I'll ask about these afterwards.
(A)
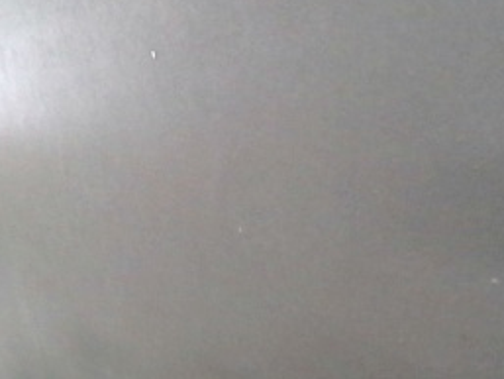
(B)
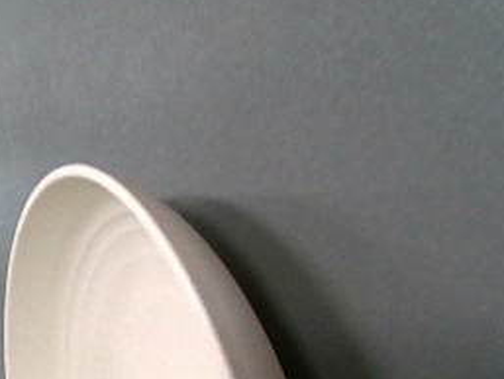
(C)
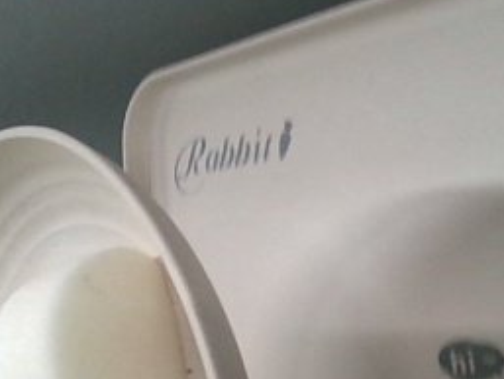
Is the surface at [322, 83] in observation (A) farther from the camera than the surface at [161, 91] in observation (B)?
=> yes
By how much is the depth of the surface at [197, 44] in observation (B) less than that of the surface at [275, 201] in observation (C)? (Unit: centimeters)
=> 14.2
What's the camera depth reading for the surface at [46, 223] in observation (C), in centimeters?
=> 24.4
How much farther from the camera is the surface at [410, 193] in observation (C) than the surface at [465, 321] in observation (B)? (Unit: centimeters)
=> 16.2
